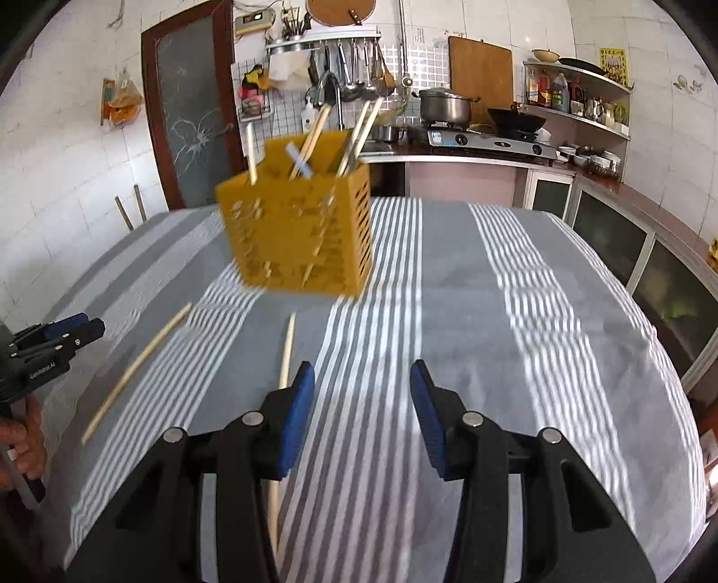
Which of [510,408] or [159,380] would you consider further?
[159,380]

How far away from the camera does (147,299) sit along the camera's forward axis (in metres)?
0.313

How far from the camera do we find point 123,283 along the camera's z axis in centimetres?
35.2

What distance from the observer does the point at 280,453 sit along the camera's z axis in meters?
0.066

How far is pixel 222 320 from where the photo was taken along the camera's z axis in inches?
10.84

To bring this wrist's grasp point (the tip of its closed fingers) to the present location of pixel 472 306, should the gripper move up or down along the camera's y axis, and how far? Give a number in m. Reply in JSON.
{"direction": "up", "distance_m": 0.024}

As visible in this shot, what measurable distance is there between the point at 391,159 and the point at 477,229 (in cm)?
68.0

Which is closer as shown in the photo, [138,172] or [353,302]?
[353,302]

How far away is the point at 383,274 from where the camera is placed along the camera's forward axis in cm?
32.5

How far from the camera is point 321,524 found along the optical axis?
12.5 centimetres

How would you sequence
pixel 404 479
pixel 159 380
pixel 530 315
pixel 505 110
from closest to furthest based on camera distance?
pixel 404 479 → pixel 159 380 → pixel 530 315 → pixel 505 110

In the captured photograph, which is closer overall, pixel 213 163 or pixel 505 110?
pixel 505 110

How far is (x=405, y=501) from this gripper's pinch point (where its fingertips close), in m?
0.096

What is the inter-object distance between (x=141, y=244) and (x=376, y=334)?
0.566 m

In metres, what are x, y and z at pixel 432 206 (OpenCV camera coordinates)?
(0.135, -0.166, 0.484)

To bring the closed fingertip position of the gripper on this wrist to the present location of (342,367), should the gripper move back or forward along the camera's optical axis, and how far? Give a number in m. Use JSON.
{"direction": "forward", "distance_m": 0.095}

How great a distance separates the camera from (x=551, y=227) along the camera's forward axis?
0.410 meters

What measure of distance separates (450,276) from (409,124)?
1.335 m

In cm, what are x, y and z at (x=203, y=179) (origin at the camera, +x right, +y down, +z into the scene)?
(-99.7, -73.6, 144.7)

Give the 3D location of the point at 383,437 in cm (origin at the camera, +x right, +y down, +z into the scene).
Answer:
(1.7, 10.0, 17.3)

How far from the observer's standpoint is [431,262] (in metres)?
0.338

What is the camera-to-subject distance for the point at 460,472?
0.062 meters

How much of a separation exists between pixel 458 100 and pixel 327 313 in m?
1.197

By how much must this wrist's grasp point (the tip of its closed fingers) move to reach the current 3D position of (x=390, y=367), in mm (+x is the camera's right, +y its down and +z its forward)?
(24, 23, 92)

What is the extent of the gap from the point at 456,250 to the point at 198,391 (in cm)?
34.7

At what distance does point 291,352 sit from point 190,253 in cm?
30.6

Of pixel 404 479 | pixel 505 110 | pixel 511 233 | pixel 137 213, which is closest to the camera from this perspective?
pixel 404 479
